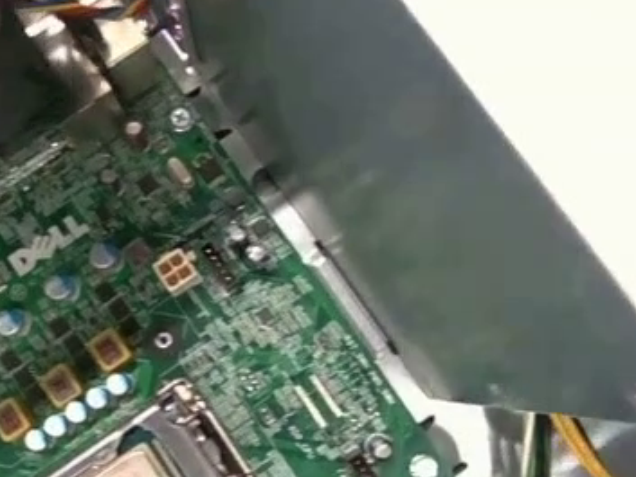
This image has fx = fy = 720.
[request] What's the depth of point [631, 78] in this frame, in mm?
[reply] 88 millimetres
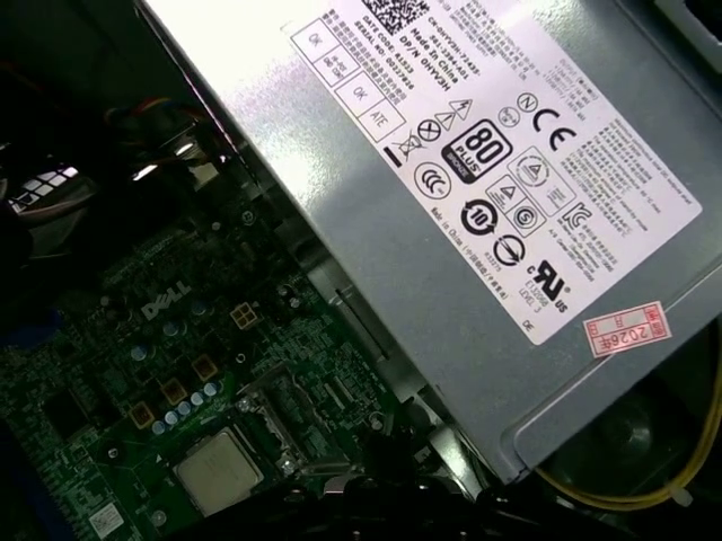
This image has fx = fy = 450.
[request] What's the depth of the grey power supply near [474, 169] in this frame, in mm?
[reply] 85 millimetres
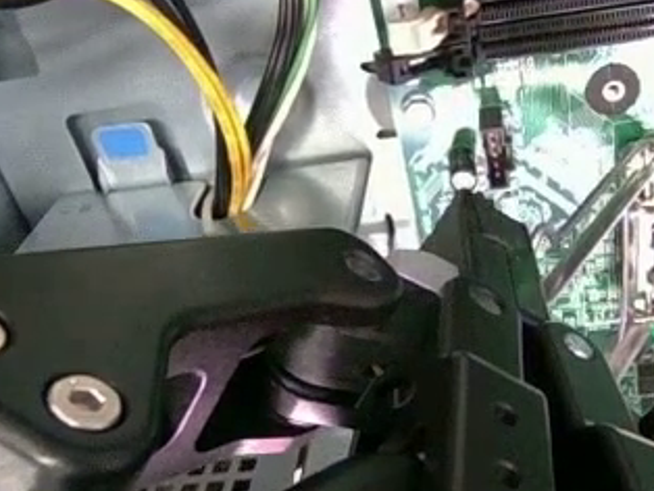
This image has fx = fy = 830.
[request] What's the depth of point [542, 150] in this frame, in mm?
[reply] 191 millimetres
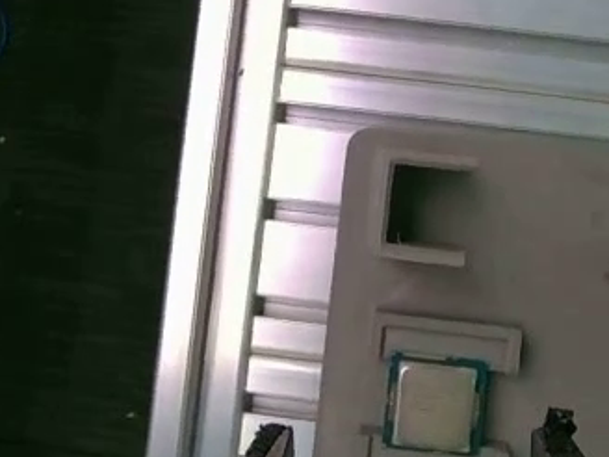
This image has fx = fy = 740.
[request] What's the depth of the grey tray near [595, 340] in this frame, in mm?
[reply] 289 millimetres
